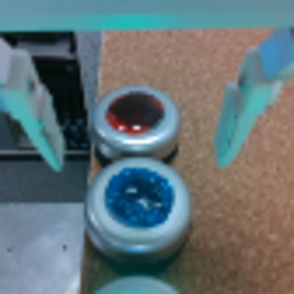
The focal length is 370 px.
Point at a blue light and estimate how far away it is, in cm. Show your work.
Location: (134, 197)
Edges: (106, 197), (173, 197)
Size in the image = 173 − 106 = 67 px
Real size ≈ 4.0 cm
Depth = focal length × real size / size in the image = 370 × 4.0 / 67 = 22.1 cm
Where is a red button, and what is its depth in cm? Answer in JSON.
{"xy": [134, 113], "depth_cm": 26.5}
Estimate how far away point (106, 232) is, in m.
0.210
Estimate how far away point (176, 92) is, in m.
0.340
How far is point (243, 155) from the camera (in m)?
0.295
